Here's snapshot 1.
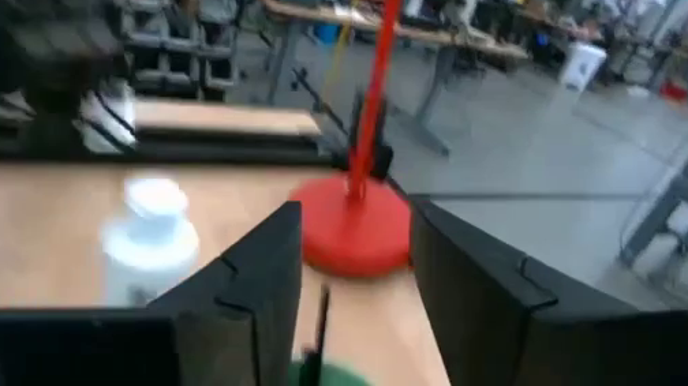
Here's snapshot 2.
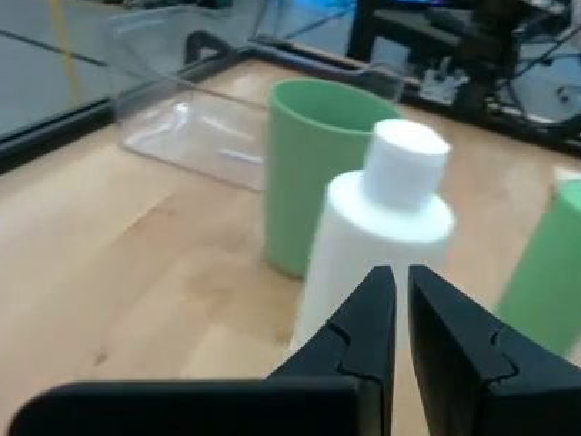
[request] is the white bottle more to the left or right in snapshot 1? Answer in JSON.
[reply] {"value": "left"}
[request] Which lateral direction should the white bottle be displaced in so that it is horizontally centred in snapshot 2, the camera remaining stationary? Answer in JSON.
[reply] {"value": "left"}
